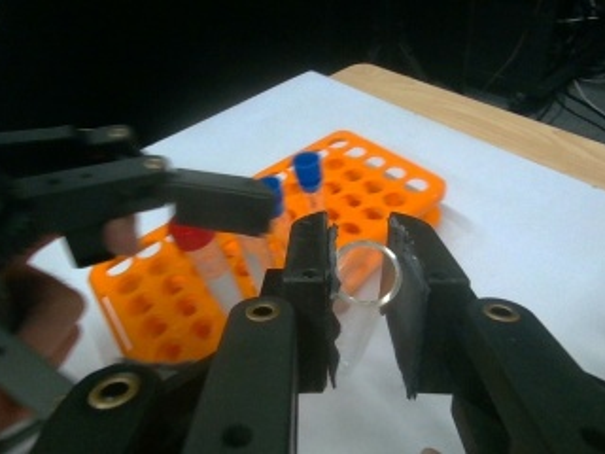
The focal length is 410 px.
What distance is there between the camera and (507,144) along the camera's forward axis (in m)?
0.431

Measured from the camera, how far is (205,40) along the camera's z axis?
1.061 metres

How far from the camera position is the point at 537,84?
56.51 inches

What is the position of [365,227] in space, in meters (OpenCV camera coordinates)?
(0.043, 0.001, 0.279)

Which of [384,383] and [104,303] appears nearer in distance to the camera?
[384,383]

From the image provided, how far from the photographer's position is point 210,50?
108.5cm

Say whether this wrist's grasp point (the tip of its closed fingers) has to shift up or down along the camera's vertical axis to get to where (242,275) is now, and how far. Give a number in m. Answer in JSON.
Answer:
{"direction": "down", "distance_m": 0.025}

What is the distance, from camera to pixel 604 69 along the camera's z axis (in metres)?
1.682

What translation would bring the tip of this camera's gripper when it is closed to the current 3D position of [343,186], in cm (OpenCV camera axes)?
(1.9, -3.8, 20.3)

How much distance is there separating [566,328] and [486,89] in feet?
4.763

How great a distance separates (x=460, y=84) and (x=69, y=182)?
1586 mm

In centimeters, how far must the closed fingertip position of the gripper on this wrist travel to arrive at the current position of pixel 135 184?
8.3

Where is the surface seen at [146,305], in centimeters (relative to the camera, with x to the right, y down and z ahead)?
(-10.1, 5.1, 26.9)

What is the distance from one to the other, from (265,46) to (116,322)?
45.40 inches

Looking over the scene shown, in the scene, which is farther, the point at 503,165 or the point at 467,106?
the point at 467,106

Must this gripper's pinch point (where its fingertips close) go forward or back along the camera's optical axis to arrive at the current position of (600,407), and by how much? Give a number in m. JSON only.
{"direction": "back", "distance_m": 0.064}

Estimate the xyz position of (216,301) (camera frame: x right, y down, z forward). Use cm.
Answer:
(-4.8, 4.2, 23.1)

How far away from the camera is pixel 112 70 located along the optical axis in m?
0.895

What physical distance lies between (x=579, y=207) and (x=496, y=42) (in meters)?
1.269

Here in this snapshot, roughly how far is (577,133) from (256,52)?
1140 millimetres

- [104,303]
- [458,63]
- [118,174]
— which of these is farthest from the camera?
[458,63]

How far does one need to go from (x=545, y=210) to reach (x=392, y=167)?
132 mm

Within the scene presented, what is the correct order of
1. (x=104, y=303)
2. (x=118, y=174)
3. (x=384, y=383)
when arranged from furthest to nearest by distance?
(x=104, y=303)
(x=384, y=383)
(x=118, y=174)

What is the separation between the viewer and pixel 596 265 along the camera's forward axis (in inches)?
11.14

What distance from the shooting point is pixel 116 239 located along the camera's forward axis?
159mm

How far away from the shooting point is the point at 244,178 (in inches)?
6.43

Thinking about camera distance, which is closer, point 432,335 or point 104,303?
point 432,335
